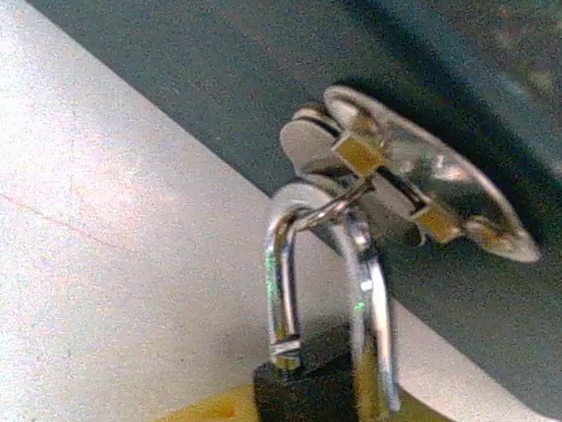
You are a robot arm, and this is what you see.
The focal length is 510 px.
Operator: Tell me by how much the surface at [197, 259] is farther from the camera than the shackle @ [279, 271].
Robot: around 2.4 cm
